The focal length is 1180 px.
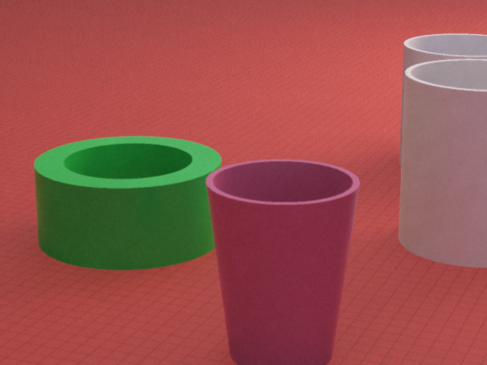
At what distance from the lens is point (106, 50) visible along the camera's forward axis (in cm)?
127.6

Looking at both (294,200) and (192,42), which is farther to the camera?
(192,42)

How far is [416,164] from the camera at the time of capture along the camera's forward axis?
66.6 cm

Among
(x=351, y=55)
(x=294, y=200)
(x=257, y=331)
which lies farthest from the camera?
(x=351, y=55)

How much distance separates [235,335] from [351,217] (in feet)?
0.250

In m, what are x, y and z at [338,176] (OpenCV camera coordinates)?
(0.044, -0.003, 0.546)

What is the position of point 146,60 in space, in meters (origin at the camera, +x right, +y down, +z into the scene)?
(-0.101, -0.127, 1.224)

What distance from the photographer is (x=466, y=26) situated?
1.417m

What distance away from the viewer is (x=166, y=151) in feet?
2.383

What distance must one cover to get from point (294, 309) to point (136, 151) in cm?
24.3

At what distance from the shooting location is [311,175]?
0.558 m

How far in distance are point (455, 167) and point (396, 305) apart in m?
0.089

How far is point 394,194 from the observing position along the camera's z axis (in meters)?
0.788

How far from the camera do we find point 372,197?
0.782m

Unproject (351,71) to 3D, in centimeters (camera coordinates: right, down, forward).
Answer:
(10.8, -11.1, 117.2)

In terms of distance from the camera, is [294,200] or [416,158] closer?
[294,200]

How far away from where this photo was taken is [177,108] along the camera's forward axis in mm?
1022

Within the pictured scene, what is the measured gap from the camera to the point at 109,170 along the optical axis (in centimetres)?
73.3

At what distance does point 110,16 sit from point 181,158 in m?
0.813

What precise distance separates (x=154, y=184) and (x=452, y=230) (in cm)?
16.8

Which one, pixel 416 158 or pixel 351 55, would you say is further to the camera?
pixel 351 55

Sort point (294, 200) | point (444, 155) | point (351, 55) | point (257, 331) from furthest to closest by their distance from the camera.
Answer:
1. point (351, 55)
2. point (444, 155)
3. point (294, 200)
4. point (257, 331)

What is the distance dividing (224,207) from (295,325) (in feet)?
0.203
